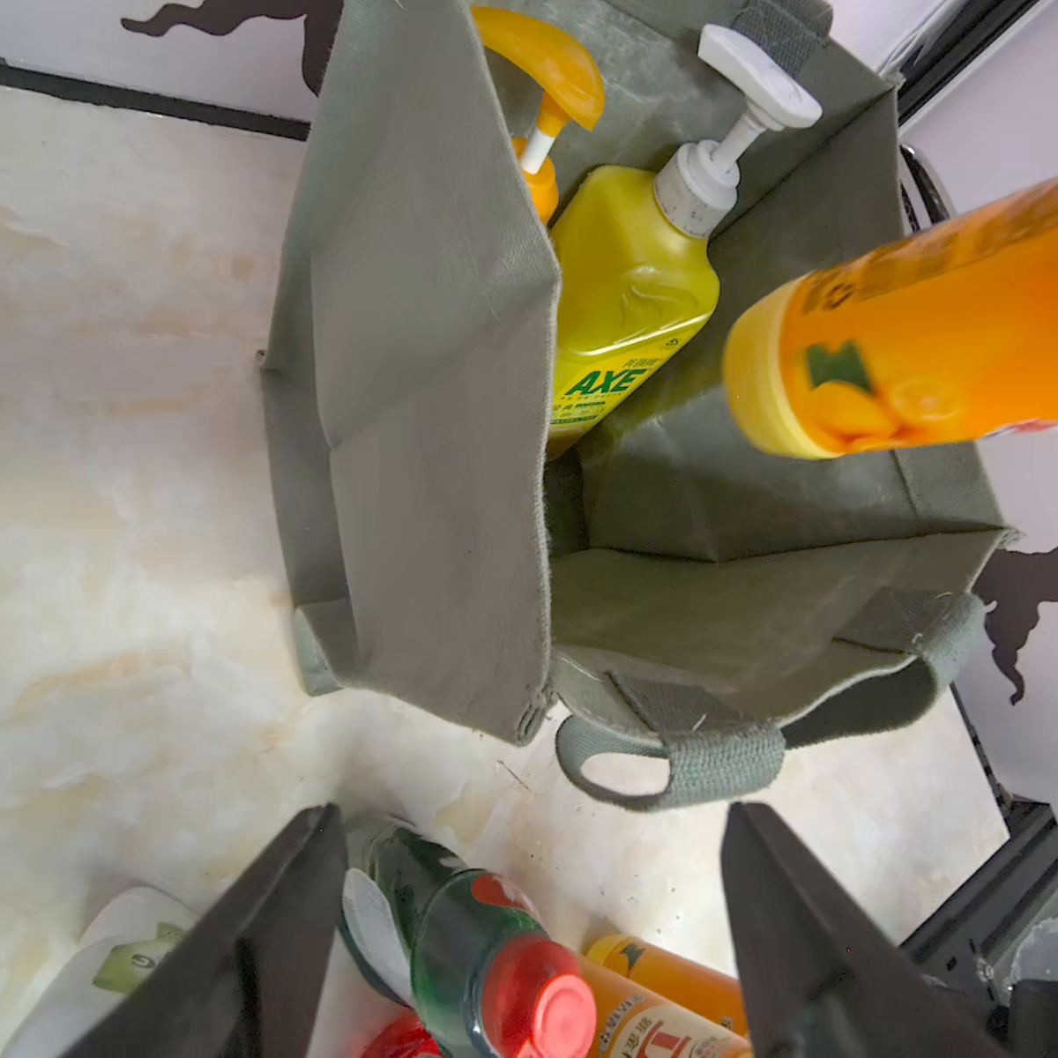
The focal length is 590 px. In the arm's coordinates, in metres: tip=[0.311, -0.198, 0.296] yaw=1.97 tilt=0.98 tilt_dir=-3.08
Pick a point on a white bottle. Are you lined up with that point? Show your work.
White bottle: at (130, 957)
Going straight down, the gripper lands at: (300, 812)
Gap right in the image ≈ -0.062 m
Gap up in the image ≈ -0.040 m
Image right, in the arm's axes = (cos(yaw), sin(yaw)) = (cos(1.97), sin(1.97)) = (-0.389, 0.921)
Image up, in the arm's axes = (-sin(yaw), cos(yaw)) = (-0.921, -0.389)
Move = gap right × image right + gap up × image up = -0.062 × (-0.389, 0.921) + (-0.040) × (-0.921, -0.389) = (0.061, -0.042) m
Target = tip + move = (0.311, -0.198) + (0.061, -0.042) = (0.372, -0.240) m
Length of the move = √(0.061² + (-0.042)²) = 0.074 m
Lined up (within 0.02 m)? 0.074 ≥ 0.02, so no
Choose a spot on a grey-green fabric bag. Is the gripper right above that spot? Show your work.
Grey-green fabric bag: at (735, 604)
Going straight down, the gripper lands at: (300, 812)
Gap right in the image ≈ 0.163 m
Gap up in the image ≈ 0.084 m
Image right, in the arm's axes = (cos(yaw), sin(yaw)) = (cos(1.97), sin(1.97)) = (-0.389, 0.921)
Image up, in the arm's axes = (-sin(yaw), cos(yaw)) = (-0.921, -0.389)
Move = gap right × image right + gap up × image up = 0.163 × (-0.389, 0.921) + 0.084 × (-0.921, -0.389) = (-0.141, 0.117) m
Target = tip + move = (0.311, -0.198) + (-0.141, 0.117) = (0.170, -0.081) m
Length of the move = √((-0.141)² + 0.117²) = 0.183 m
Lined up (within 0.02 m)? 0.183 ≥ 0.02, so no
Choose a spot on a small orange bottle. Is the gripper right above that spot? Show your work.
Small orange bottle: at (665, 972)
Going straight down, the gripper lands at: (300, 812)
Gap right in the image ≈ 0.192 m
Gap up in the image ≈ -0.075 m
Image right, in the arm's axes = (cos(yaw), sin(yaw)) = (cos(1.97), sin(1.97)) = (-0.389, 0.921)
Image up, in the arm's axes = (-sin(yaw), cos(yaw)) = (-0.921, -0.389)
Move = gap right × image right + gap up × image up = 0.192 × (-0.389, 0.921) + (-0.075) × (-0.921, -0.389) = (-0.006, 0.206) m
Target = tip + move = (0.311, -0.198) + (-0.006, 0.206) = (0.305, 0.008) m
Length of the move = √((-0.006)² + 0.206²) = 0.206 m
Lined up (within 0.02 m)? 0.206 ≥ 0.02, so no
